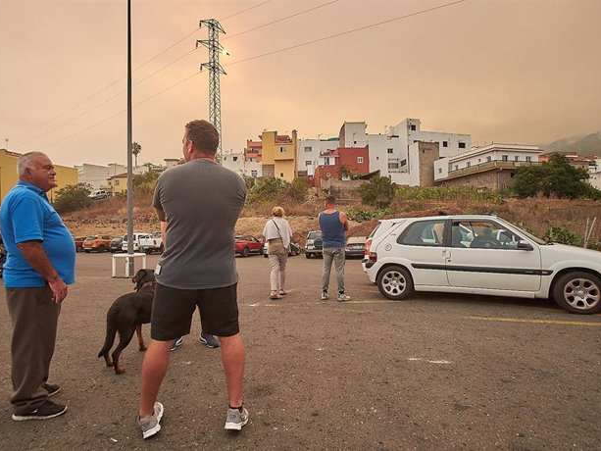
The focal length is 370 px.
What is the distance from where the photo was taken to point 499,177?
154 ft

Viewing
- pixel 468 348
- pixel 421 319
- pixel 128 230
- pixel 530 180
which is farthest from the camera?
pixel 530 180

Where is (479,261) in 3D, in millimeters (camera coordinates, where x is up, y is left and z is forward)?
(-606, -3035, 6333)

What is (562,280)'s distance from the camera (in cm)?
581

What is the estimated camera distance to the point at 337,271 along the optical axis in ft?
22.0

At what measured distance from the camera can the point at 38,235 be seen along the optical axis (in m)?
2.63

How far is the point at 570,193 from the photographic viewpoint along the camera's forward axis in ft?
125

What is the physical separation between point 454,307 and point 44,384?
18.6 feet

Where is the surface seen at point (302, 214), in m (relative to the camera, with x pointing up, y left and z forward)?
(0.97, -0.16, 31.70)

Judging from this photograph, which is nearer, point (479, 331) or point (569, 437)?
point (569, 437)

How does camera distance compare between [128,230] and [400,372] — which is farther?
[128,230]

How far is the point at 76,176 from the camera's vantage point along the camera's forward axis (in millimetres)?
64119

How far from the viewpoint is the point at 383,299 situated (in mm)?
6955

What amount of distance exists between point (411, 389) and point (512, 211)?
2279 cm

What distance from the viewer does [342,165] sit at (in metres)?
51.2

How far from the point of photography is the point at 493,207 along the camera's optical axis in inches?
961

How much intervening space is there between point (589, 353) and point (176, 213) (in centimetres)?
445

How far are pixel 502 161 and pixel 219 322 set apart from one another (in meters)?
53.3

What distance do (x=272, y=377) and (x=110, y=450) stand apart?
1.44 metres

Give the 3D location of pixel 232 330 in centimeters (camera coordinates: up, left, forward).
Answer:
(-71, 45, 247)

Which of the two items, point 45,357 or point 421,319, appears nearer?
point 45,357

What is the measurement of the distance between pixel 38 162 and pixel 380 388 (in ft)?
11.1

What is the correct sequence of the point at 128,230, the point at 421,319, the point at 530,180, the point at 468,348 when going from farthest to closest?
the point at 530,180
the point at 128,230
the point at 421,319
the point at 468,348
